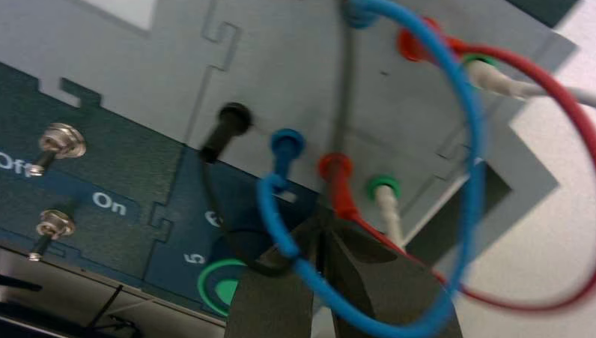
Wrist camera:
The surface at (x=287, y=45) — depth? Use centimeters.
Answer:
Around 11.3 cm.
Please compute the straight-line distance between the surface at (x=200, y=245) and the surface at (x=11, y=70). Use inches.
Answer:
Roughly 4.3 in in a straight line.
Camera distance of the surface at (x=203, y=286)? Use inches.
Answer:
Around 6.0 in.
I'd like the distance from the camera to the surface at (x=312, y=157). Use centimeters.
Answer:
Looks like 13.4 cm.
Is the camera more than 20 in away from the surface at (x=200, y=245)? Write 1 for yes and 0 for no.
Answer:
0
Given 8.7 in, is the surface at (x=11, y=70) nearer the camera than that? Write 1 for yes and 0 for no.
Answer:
1
